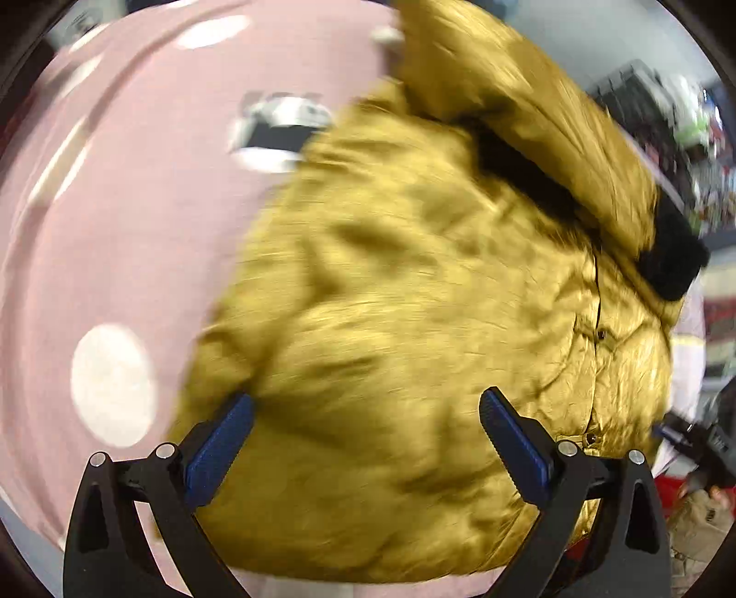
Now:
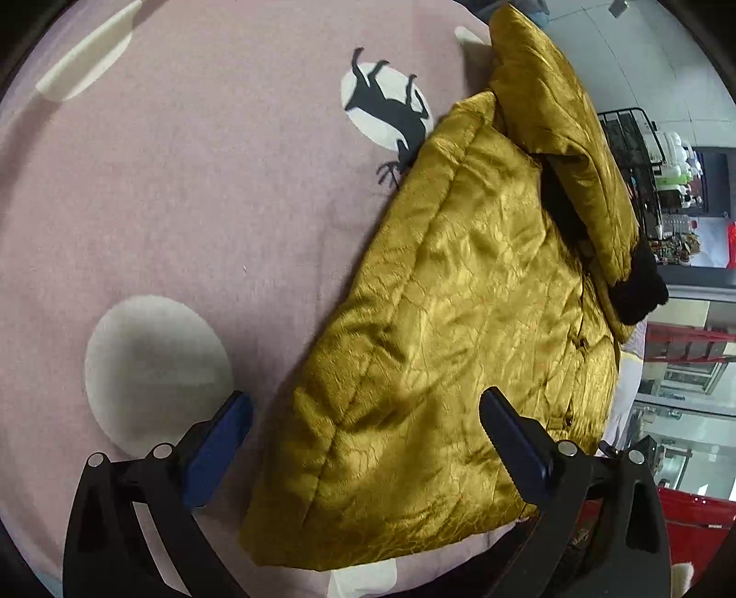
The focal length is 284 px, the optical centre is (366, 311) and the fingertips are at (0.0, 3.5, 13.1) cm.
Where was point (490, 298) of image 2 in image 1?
[409, 297]
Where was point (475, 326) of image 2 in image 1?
[390, 333]
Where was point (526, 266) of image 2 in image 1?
[478, 251]
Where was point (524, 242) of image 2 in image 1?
[455, 223]
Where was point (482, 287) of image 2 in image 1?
[388, 286]
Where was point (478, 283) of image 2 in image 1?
[378, 282]
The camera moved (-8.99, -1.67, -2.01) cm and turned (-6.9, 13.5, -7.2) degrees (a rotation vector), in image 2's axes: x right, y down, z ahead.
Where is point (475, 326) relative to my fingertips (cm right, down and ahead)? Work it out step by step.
In image 1: (390, 333)
Lens distortion: small
Without the rotation = (390, 333) rotated by (6.9, -13.5, 7.2) degrees = (322, 297)
Disparity in x = 322 − 475 = -153 px
Pixels from centre = 322 − 366 = -44 px
Depth = (focal length × move right − pixels from centre × move ahead) / disparity = (284 × (-8.99) − (-44) × (-2.01)) / (-153) = (-2553.16 − 88.44) / (-153) = -2641.6 / (-153) = 17.3 cm
Right of the camera ≈ 7.1 cm
Down from the camera ≈ 1.0 cm
Offset = (right, down, depth) − fingertips = (7.1, 1.0, 17.3) − (0.0, 3.5, 13.1) = (7.1, -2.5, 4.2) cm
Between the fingers? no
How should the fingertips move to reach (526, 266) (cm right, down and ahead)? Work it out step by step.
In image 1: (478, 251)
Lens distortion: too large to triangulate
Depth by eye ≈ 18.9 cm
Right of the camera ≈ 12.2 cm
Down from the camera ≈ -3.5 cm
Offset = (right, down, depth) − fingertips = (12.2, -3.5, 18.9) − (0.0, 3.5, 13.1) = (12.2, -7.0, 5.8) cm
Between the fingers? no
